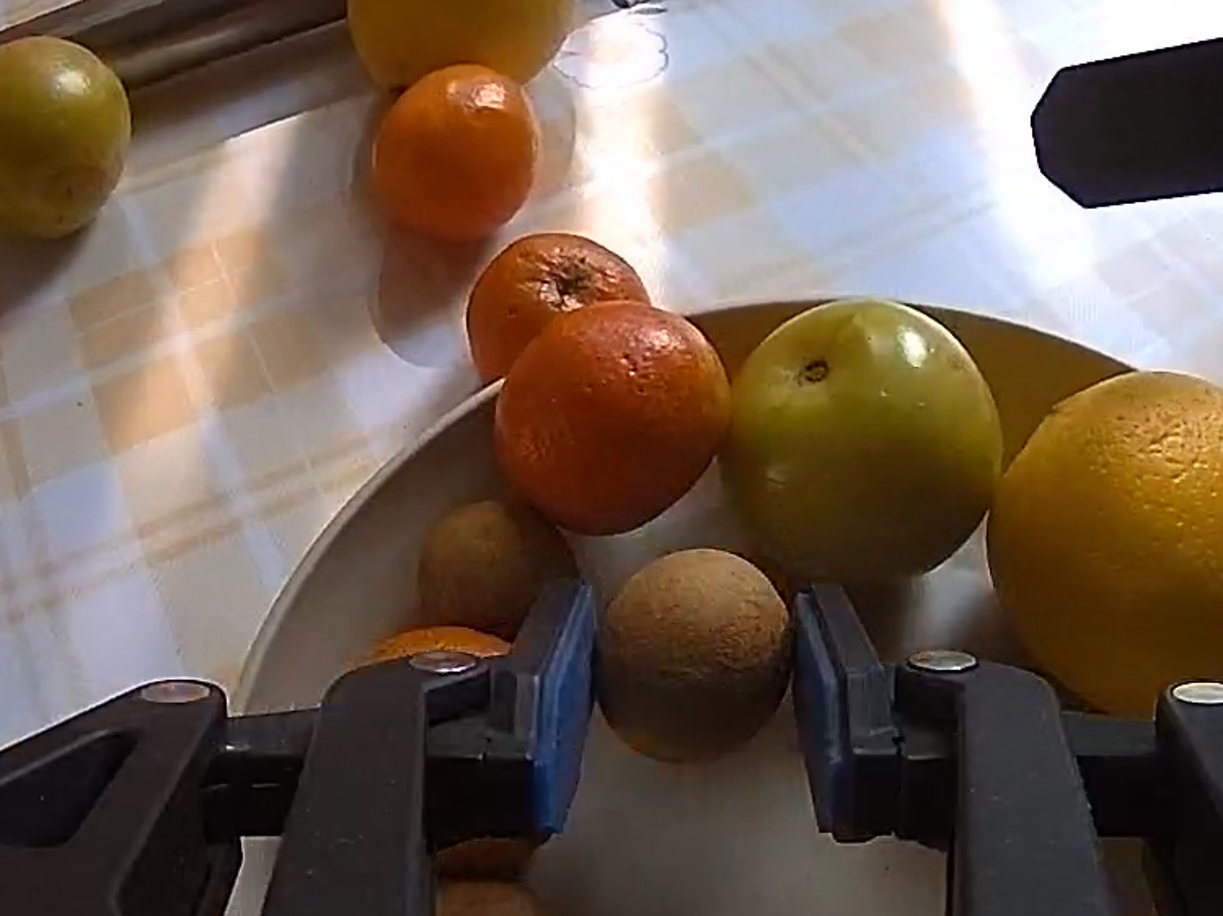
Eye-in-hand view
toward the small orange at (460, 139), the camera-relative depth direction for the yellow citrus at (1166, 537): farther
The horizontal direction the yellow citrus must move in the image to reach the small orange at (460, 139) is left.
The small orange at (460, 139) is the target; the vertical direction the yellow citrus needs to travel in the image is up.
